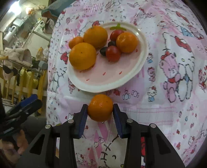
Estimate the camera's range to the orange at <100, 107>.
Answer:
The orange at <100, 107> is at a depth of 10.3 centimetres.
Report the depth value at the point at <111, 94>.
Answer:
In this image, the depth of the point at <111, 94> is roughly 14.8 centimetres.
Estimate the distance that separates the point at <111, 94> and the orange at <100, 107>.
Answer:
The orange at <100, 107> lies at a distance from the point at <111, 94> of about 5.1 centimetres.
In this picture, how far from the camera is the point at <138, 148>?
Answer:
The point at <138, 148> sits 4.0 centimetres from the camera.
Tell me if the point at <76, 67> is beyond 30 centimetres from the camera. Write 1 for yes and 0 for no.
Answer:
0
